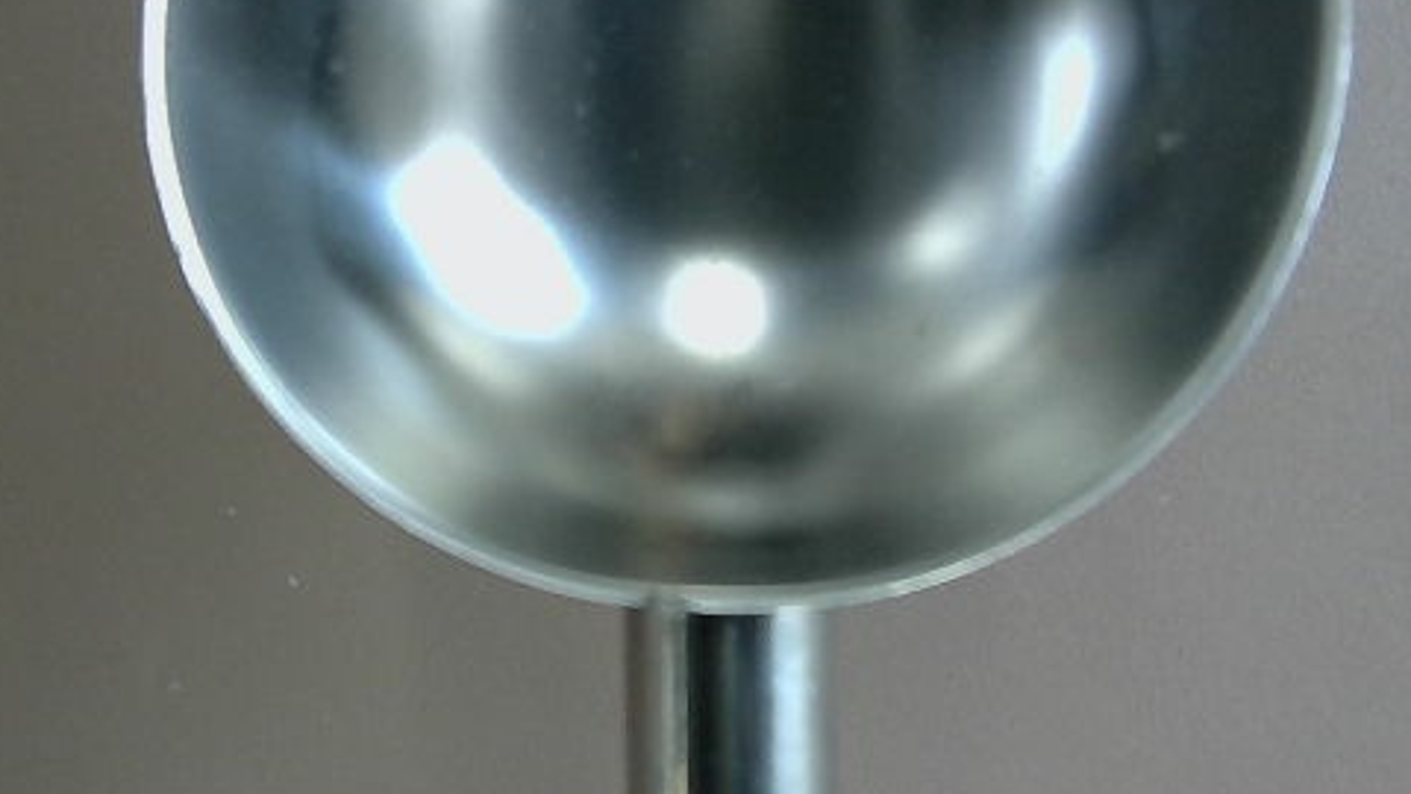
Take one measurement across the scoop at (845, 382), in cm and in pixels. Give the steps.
Physical size ≈ 9.4 cm
Edges: (251, 382), (1215, 382)
Size in pixels = 1215 - 251 = 964 px
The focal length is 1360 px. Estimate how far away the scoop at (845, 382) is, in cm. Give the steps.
Depth = focal length · physical size / size in pixels = 1360 · 9.4 / 964 = 13.3 cm
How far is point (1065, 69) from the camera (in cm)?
14.4
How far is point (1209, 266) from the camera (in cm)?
14.0
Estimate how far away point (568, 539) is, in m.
0.125
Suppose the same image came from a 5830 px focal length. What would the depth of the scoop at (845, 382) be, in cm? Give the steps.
Depth = focal length · physical size / size in pixels = 5830 · 9.4 / 964 = 56.8 cm
